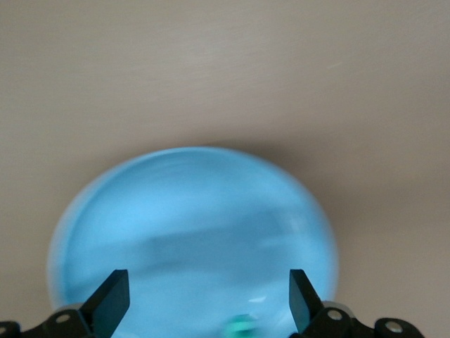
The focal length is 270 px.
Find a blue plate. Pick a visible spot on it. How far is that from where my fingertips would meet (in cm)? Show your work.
Where the fingertips would meet: at (210, 275), depth: about 16.4 cm
Blue plate: at (208, 227), depth: about 20.9 cm
Ahead = object depth - fingertip depth = 20.9 - 16.4 = 4.5 cm
Right of the fingertips: about -0.4 cm
Down from the fingertips: about -2.0 cm
Straight-line distance = sqrt(ahead^2 + right^2 + down^2) = sqrt(4.5^2 + (-0.4)^2 + (-2.0)^2) = 4.9 cm
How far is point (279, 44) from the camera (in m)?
0.188
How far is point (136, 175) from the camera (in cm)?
18.7
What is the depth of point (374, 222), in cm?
22.2
